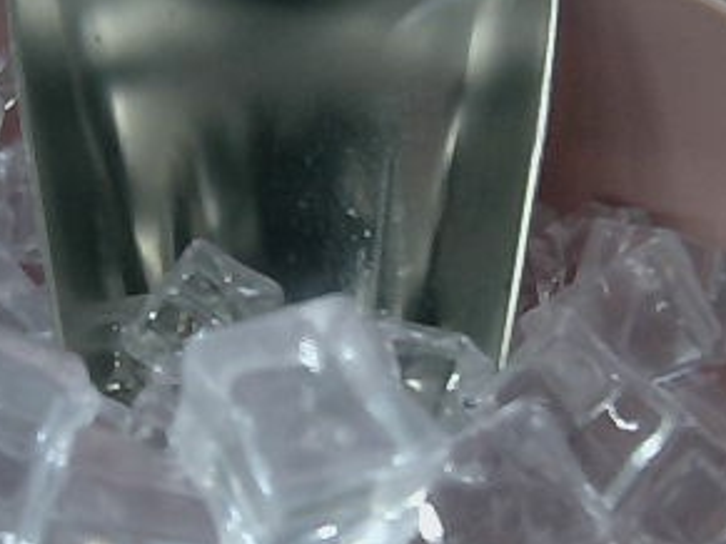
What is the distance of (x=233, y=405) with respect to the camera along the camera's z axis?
0.559 feet

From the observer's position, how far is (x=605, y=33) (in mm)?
231

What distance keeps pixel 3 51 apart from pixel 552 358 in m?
0.121

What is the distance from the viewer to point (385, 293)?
21.3 cm

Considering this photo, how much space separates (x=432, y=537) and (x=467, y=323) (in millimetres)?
52

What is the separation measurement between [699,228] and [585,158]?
28 mm

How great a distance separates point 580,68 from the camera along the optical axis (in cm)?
23.6

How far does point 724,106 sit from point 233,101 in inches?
3.56

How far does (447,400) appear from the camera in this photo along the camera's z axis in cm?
19.1

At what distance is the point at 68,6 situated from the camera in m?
0.209

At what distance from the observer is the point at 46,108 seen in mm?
204

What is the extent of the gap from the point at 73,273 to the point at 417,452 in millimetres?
70

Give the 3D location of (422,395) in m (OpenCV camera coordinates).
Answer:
(0.010, 0.020, 0.190)

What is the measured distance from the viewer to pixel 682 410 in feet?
0.630

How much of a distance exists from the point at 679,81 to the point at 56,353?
0.127 m

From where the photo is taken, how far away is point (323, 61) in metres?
0.218

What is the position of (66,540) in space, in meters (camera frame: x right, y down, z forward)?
(-0.043, 0.039, 0.163)

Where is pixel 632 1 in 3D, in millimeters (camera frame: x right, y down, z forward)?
(50, -51, 226)
